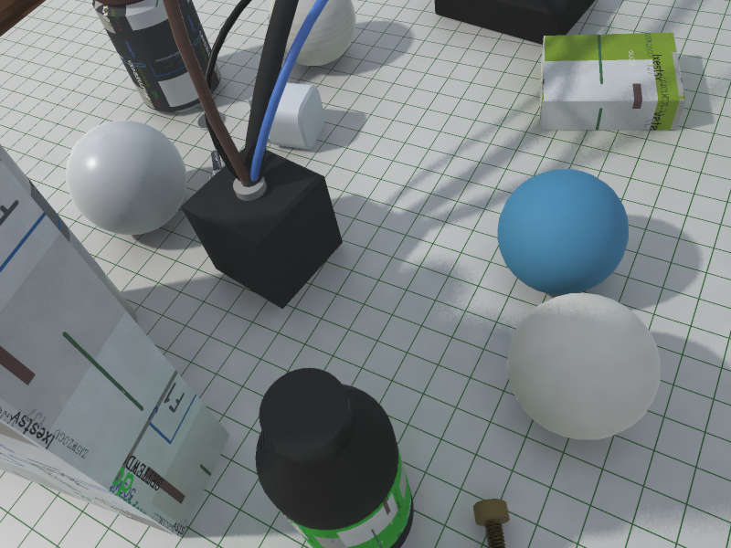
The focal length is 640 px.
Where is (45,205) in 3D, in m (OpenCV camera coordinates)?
(-0.155, -0.033, 0.308)

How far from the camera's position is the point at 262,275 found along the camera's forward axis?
0.353 m

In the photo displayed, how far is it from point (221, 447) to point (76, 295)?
0.477ft

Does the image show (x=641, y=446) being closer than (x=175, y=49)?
Yes

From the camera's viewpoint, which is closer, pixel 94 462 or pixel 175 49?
pixel 94 462

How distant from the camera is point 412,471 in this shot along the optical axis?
311mm

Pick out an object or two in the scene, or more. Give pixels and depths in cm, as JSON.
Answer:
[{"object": "box", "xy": [610, 82], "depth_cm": 41.4}, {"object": "plug", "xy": [297, 117], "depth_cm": 42.7}, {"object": "bottle", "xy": [333, 463], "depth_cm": 21.5}, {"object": "ball", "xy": [126, 177], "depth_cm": 37.7}]

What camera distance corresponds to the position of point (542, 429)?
0.314 metres

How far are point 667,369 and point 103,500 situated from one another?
27.7 centimetres

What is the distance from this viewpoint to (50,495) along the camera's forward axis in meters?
0.331

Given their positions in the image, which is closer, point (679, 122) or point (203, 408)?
point (203, 408)

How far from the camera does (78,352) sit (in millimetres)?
218

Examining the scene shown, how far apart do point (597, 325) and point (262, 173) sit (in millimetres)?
188

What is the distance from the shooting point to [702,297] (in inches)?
13.52

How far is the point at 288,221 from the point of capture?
343 millimetres

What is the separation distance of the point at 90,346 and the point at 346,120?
29.4 cm

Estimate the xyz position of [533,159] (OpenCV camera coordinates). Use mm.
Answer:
(110, -75, 419)

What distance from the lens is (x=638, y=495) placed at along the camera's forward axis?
0.290 metres
